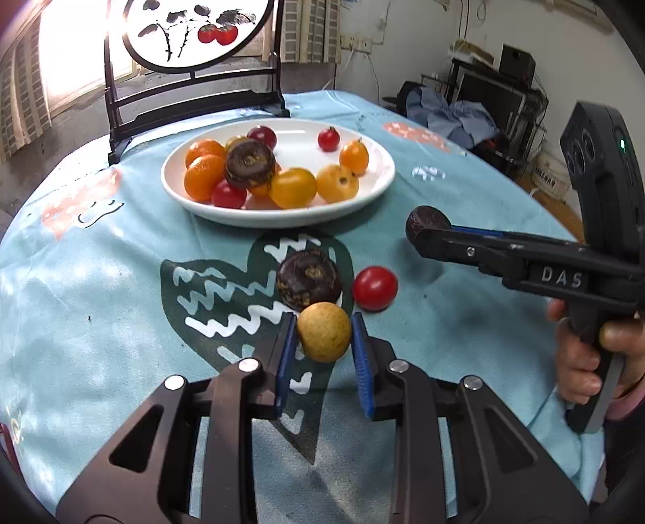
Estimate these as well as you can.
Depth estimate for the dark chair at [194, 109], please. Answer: 14.8in
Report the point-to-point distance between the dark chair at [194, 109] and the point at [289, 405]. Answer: 19.9in
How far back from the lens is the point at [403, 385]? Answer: 2.7in
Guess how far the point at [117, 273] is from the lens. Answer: 6.0in
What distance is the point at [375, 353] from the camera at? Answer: 3.5in
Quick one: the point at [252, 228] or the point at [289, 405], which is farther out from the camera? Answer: The point at [252, 228]
